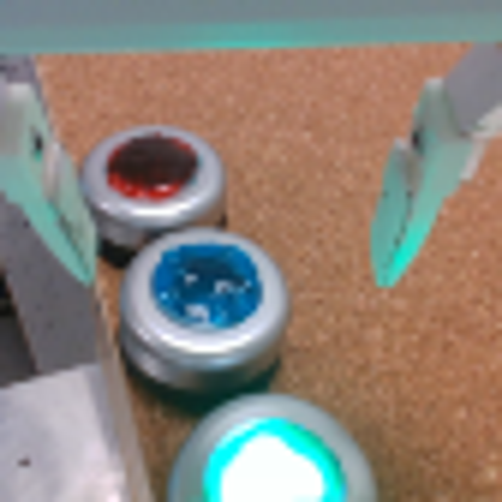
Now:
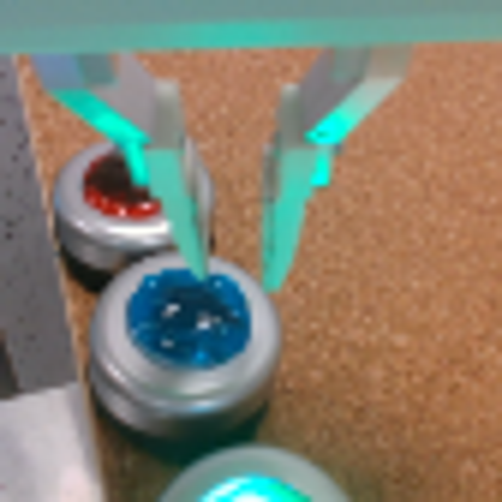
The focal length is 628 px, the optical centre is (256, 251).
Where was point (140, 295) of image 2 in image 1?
[162, 268]
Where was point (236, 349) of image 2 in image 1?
[249, 312]
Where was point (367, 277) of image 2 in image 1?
[368, 249]
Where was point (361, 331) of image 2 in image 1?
[362, 297]
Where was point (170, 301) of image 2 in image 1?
[189, 272]
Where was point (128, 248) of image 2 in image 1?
[149, 226]
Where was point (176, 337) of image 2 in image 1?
[195, 303]
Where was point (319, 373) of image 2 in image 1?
[325, 334]
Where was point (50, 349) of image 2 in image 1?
[70, 334]
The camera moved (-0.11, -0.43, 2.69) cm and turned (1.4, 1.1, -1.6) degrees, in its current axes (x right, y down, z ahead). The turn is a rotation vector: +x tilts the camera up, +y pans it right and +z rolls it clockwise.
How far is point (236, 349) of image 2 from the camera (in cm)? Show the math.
In image 1: (249, 312)
Lens distortion: small
With the camera's turn undone = (249, 312) rotated by (-1.4, -1.1, 1.6) degrees = (235, 327)
Shift in y = 327 - 349 = -22 px
Pixels from centre = 327 - 251 = 76 px
Depth = (focal length · move down - pixels from centre · move ahead) / shift = (628 · (-0.43) - 76 · 2.69) / (-22) = (-270.04 - 204.44) / (-22) = -474.48 / (-22) = 21.6 cm
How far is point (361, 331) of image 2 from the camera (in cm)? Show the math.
In image 1: (362, 297)
Lens distortion: small
With the camera's turn undone = (362, 297) rotated by (-1.4, -1.1, 1.6) degrees = (348, 315)
Shift in y = 315 - 331 = -16 px
Pixels from centre = 315 - 251 = 64 px
Depth = (focal length · move down - pixels from centre · move ahead) / shift = (628 · (-0.43) - 64 · 2.69) / (-16) = (-270.04 - 172.16) / (-16) = -442.2 / (-16) = 27.6 cm
